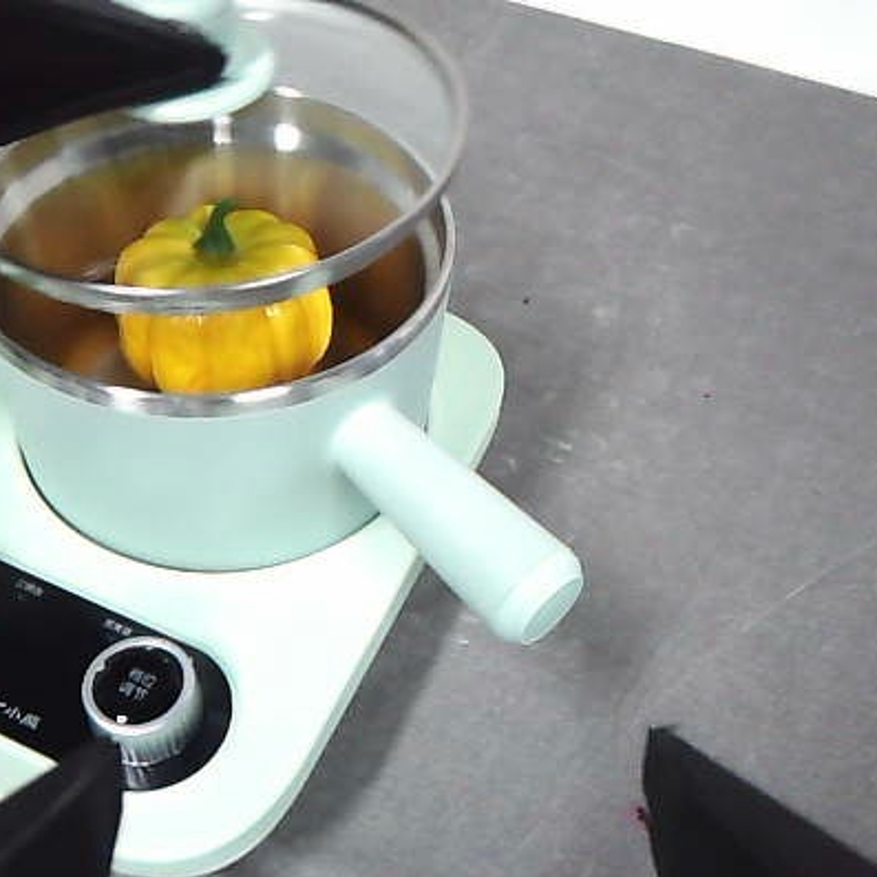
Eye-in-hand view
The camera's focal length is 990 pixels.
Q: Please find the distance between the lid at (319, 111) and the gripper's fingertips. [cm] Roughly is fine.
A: 28 cm.
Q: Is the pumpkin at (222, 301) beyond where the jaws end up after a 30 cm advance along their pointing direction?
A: No.
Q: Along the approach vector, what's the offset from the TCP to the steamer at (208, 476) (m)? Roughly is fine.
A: Estimated 0.18 m.
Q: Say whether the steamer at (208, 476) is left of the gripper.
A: Yes.
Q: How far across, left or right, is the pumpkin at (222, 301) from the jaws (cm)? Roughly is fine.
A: Around 5 cm to the left.
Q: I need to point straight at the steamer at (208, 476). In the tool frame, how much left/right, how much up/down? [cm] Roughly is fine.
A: Move the gripper 5 cm to the left and 2 cm down.
